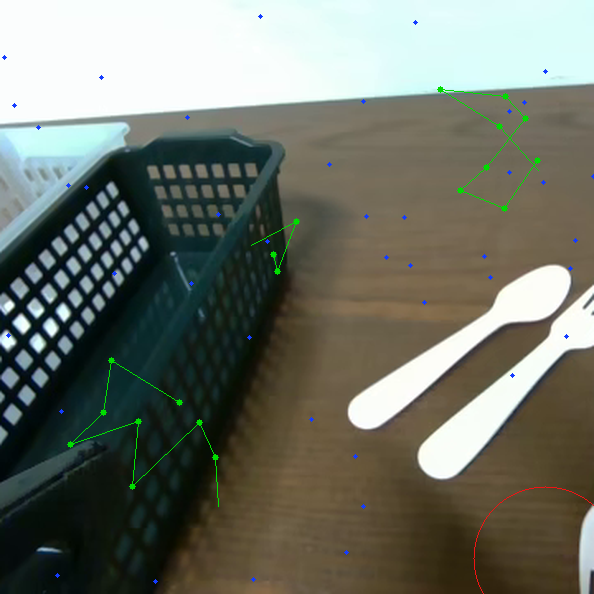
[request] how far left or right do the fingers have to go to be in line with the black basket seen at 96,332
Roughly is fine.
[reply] Left by 17 centimeters
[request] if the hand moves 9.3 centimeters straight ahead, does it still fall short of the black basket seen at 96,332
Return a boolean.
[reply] True
